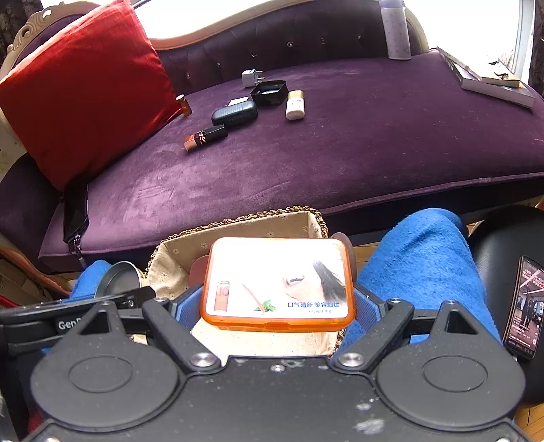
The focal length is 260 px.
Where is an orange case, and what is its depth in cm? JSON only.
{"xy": [238, 254], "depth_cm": 12.7}
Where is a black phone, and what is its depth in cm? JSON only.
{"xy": [76, 217], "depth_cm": 40.8}
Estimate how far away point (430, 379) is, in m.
0.04
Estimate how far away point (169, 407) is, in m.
0.04
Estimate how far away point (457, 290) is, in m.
0.14
